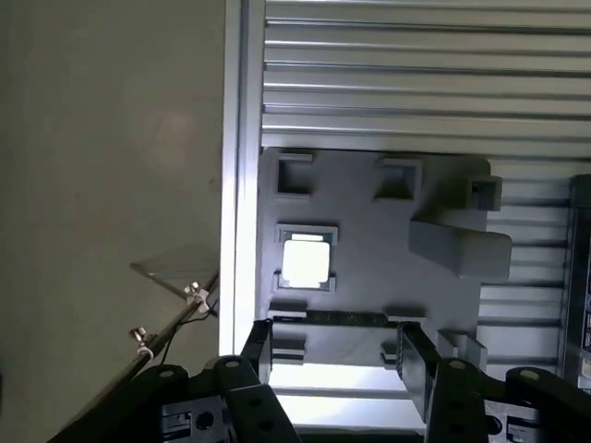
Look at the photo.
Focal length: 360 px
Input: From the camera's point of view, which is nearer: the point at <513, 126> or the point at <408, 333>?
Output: point at <408, 333>
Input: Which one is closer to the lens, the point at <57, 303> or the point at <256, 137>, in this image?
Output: point at <256, 137>
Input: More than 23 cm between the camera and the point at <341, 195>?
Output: Yep
